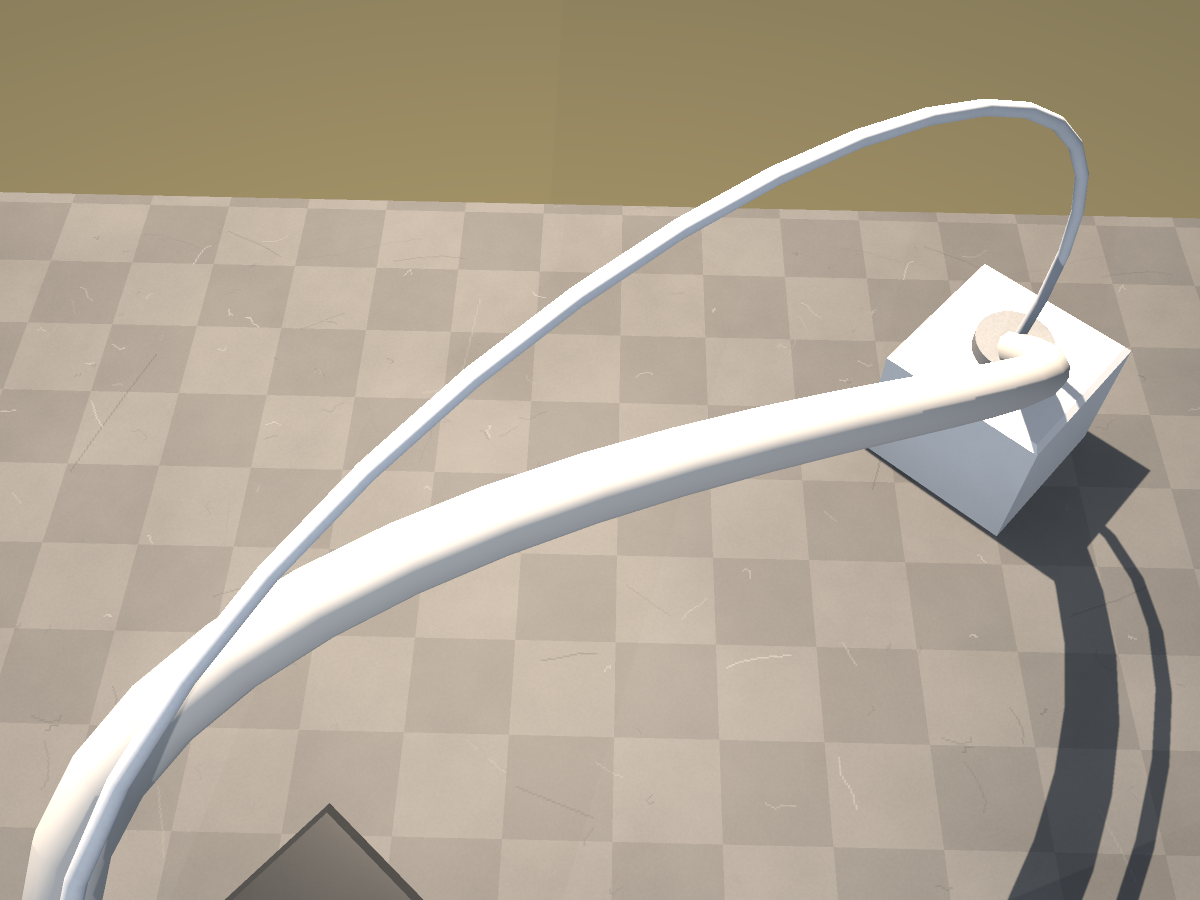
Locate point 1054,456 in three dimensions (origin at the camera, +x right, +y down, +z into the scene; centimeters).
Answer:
(15.4, 0.2, 43.0)

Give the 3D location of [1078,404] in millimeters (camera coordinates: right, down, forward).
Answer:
(154, -15, 408)

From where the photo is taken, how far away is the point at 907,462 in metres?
0.446

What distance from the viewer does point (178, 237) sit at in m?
0.518

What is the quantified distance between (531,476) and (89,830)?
8.8 cm

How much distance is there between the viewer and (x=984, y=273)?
439mm

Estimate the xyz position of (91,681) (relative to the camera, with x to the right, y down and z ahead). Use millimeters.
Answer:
(-162, 74, 404)

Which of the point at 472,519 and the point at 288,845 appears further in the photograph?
the point at 288,845

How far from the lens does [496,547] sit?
21.4cm

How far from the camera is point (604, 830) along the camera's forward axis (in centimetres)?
37.8

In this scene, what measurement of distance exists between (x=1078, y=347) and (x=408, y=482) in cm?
23.2

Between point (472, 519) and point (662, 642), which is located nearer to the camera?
point (472, 519)

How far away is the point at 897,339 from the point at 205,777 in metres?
0.293

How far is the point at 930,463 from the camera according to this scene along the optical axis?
438 millimetres

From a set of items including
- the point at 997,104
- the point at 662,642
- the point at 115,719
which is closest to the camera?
the point at 115,719

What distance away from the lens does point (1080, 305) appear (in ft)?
1.643

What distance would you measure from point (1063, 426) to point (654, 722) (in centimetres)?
16.0

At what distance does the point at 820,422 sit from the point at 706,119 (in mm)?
1695

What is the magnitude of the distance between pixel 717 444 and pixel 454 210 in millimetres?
321

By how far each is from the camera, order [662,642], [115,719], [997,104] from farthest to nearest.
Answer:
[662,642]
[997,104]
[115,719]

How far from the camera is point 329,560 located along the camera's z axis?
0.207 meters

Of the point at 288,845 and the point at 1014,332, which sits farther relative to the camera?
the point at 1014,332

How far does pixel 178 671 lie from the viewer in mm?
181
